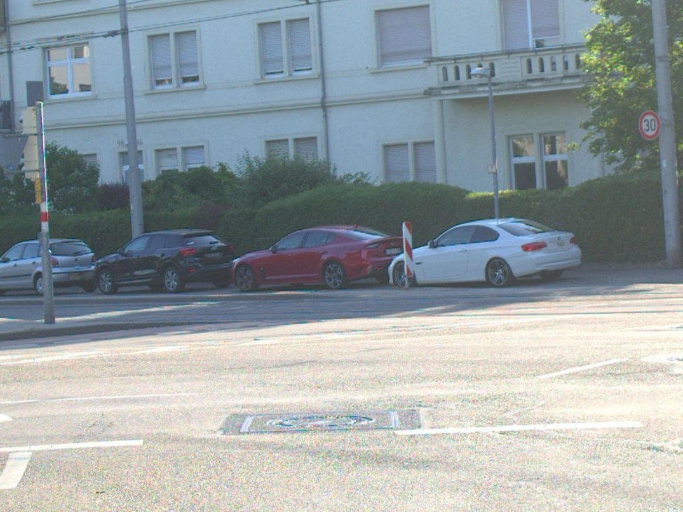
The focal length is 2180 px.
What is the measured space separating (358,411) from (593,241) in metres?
30.5

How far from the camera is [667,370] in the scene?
16983 millimetres

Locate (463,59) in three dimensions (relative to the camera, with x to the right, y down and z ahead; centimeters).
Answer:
(379, -607, 6759)

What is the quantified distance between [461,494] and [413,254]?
36.2 metres

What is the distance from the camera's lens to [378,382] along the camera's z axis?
675 inches

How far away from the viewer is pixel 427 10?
2770 inches

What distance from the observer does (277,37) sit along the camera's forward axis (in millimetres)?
72951

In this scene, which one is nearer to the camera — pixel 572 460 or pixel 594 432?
pixel 572 460

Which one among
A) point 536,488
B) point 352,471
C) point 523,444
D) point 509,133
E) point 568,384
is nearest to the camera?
point 536,488

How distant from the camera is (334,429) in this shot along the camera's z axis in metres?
13.9

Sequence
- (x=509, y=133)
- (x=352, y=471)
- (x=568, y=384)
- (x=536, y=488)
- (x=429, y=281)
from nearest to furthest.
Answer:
(x=536, y=488) < (x=352, y=471) < (x=568, y=384) < (x=429, y=281) < (x=509, y=133)

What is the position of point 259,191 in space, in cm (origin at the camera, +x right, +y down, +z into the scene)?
(-228, -177, 6042)

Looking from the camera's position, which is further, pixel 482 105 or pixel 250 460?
pixel 482 105

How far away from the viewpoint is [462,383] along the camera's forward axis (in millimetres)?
16760

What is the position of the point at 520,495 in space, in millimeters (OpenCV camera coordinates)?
(890, 1184, 10841)

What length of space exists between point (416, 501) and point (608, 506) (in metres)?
0.97

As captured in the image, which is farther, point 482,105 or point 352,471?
point 482,105

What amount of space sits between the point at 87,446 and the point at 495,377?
4818mm

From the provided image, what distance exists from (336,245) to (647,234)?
23.8 feet

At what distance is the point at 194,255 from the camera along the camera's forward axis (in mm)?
52921

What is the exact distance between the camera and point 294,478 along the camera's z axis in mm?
11734

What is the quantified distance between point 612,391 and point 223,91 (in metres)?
58.9

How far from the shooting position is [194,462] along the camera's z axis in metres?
12.3
